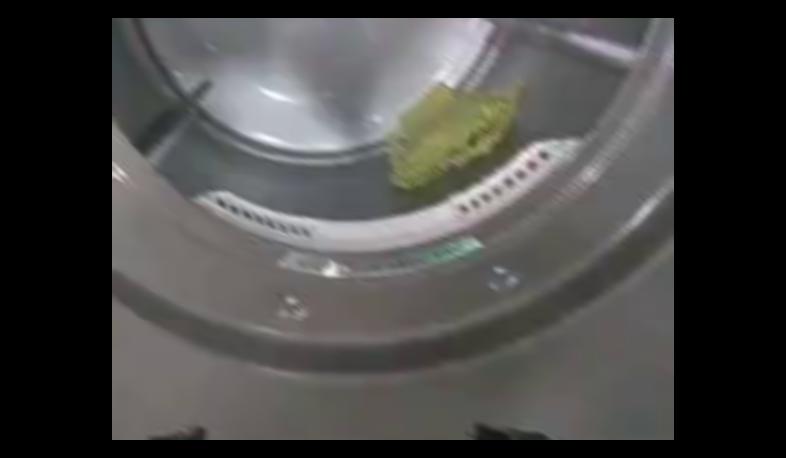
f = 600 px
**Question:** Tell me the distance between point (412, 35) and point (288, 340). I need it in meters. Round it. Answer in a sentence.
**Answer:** I get 0.06 m.

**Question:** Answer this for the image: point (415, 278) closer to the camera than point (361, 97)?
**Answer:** yes

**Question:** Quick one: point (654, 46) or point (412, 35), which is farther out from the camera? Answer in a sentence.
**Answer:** The farther one is point (412, 35).

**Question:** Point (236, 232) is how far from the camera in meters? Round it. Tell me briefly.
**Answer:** Estimated at 0.04 m.

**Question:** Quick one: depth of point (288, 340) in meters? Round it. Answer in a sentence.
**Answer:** Its depth is about 0.04 m.

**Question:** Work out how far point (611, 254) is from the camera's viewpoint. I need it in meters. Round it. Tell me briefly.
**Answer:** 0.04 m, roughly.

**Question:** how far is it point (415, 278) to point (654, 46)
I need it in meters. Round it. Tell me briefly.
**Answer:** 0.02 m

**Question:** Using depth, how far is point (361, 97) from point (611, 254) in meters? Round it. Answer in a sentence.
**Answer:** The distance is about 0.05 m.

